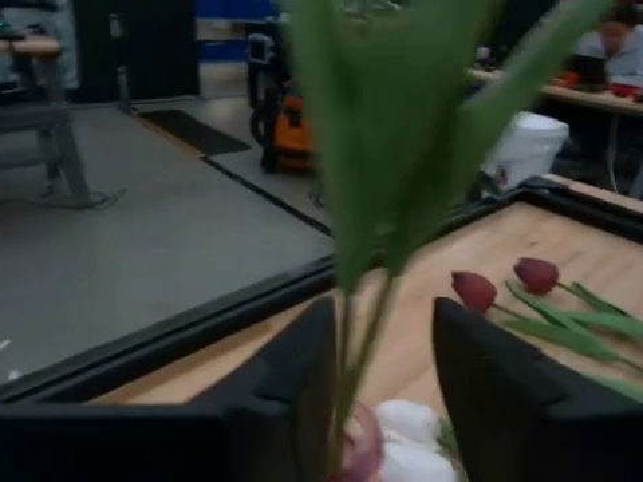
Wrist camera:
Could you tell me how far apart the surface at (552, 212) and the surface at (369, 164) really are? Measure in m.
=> 0.671
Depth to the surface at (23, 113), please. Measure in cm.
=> 218.7
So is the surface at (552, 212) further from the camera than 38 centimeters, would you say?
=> Yes
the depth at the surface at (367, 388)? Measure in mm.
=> 333
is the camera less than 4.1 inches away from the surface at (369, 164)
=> Yes
